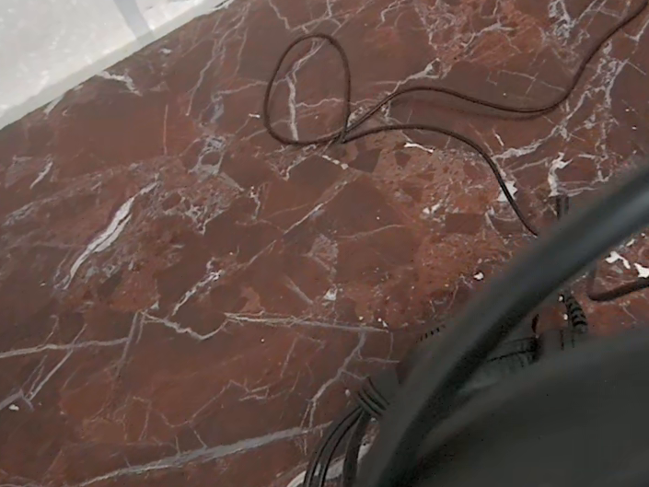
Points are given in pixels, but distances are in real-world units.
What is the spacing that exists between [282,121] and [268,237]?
0.396 ft

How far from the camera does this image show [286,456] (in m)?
0.473

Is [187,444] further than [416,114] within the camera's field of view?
No

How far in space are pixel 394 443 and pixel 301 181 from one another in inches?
19.84

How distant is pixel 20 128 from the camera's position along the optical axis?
68.3cm

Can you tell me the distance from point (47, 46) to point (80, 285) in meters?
0.270

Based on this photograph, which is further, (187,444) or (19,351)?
(19,351)

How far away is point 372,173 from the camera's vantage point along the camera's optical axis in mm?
567

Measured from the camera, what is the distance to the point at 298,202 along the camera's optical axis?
0.569m

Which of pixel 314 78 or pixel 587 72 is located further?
pixel 314 78

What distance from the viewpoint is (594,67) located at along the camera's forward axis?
1.855ft

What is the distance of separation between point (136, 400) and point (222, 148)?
23.4cm

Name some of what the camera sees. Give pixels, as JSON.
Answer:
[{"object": "thin black cable", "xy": [444, 92]}]

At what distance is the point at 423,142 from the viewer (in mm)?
569

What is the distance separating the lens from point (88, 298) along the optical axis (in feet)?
1.873

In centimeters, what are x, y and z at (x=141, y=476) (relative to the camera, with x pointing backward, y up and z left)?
(-48.9, -17.0, 14.0)

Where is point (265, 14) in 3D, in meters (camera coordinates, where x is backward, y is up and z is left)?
(-0.682, 0.232, 0.061)

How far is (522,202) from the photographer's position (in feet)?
1.709
